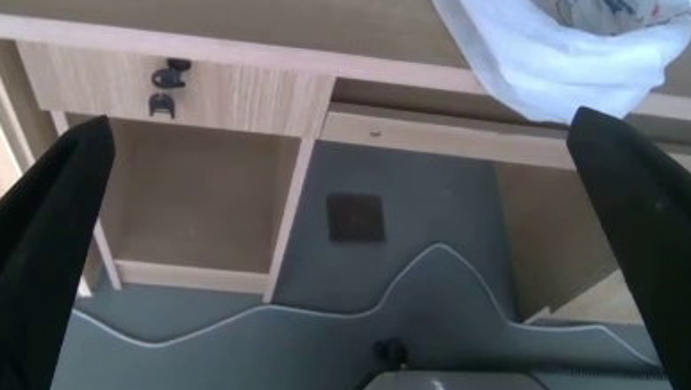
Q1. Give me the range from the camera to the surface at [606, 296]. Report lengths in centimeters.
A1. 103.6 cm, roughly.

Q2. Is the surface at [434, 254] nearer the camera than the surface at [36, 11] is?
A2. no

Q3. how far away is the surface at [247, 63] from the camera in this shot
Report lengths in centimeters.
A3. 49.4 cm from the camera.

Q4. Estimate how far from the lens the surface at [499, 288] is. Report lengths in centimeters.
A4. 122.1 cm from the camera.

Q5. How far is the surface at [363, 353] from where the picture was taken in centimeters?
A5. That's 110.4 cm.

